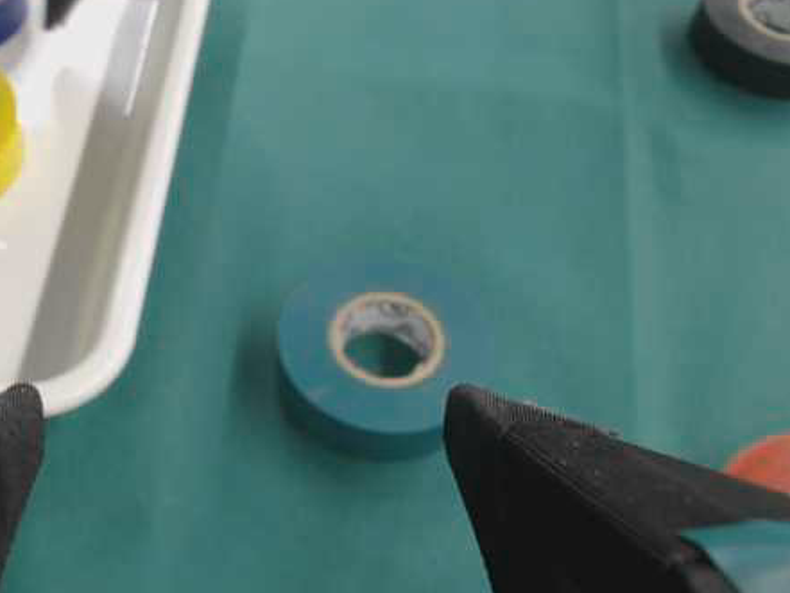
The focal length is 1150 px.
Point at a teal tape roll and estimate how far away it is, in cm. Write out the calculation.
Position in the image: (371, 412)
Edge pixels: (280, 360), (489, 360)
Size in the image = 489 - 280 = 209 px
Physical size ≈ 6.8 cm
Depth = focal length × physical size / size in the image = 1150 × 6.8 / 209 = 37.4 cm
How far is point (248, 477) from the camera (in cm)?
36.4
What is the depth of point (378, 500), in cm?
36.1
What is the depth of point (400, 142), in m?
0.454
